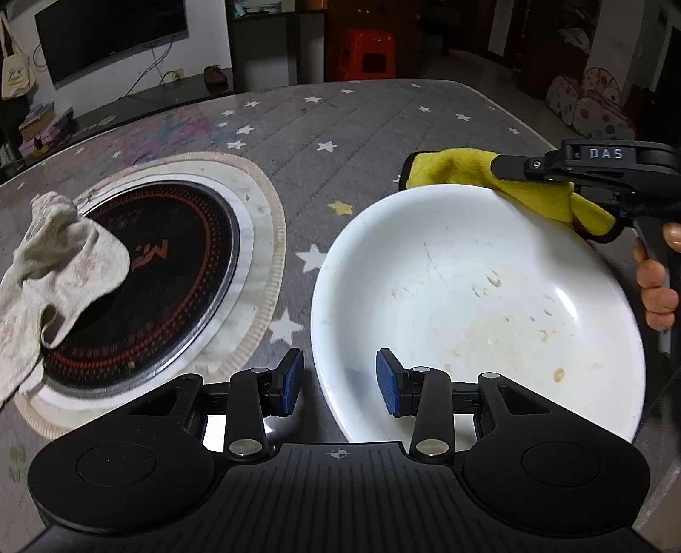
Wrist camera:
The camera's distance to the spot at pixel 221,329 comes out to 7.6 inches.
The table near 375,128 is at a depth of 14.0 inches.
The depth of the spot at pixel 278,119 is 14.5 inches.
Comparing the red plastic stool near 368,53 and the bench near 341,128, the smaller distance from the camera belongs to the bench.
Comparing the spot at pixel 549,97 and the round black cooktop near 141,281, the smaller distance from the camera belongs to the round black cooktop near 141,281.
